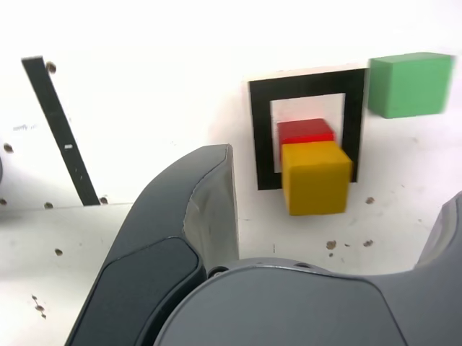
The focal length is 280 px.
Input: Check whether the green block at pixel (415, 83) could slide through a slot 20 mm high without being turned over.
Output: no
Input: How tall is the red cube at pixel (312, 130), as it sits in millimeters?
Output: 43
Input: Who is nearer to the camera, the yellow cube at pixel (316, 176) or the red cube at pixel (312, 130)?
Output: yellow cube
